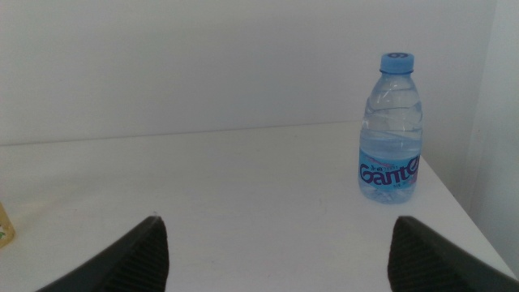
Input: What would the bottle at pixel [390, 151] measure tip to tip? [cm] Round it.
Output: 16 centimeters
